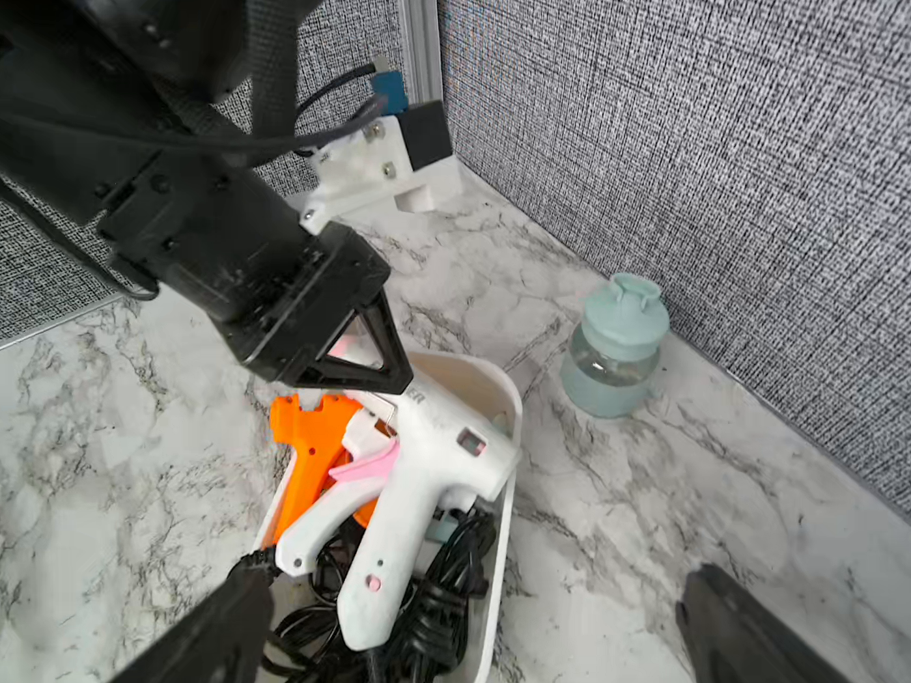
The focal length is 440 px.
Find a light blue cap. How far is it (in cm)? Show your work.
Location: (624, 311)
Edges: (602, 353), (649, 280)
Size in the image = √((649 − 602)² + (353 − 280)²) = 87 px
Real size ≈ 7.1 cm
Depth = focal length × real size / size in the image = 440 × 7.1 / 87 = 35.9 cm
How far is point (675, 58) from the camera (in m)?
0.391
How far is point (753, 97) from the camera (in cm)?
35.4
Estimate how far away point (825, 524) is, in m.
0.359
